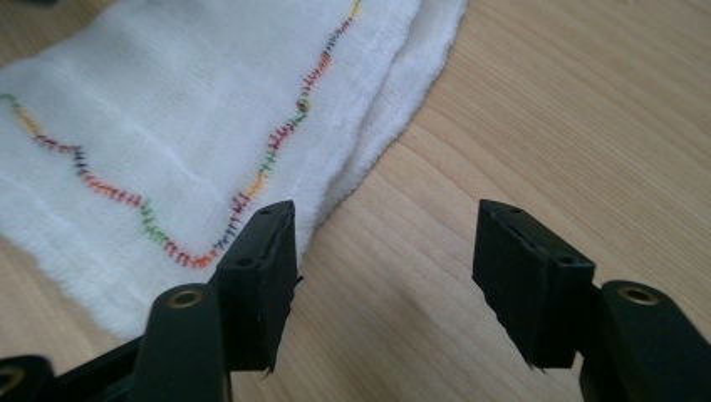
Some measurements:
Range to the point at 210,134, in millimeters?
140 mm.
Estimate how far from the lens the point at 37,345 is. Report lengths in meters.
0.109 m.
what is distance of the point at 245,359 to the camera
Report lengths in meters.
0.070 m.
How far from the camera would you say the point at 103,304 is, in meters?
0.114 m.
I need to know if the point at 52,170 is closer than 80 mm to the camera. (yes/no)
No.
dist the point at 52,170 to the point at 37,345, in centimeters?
5.9 cm.
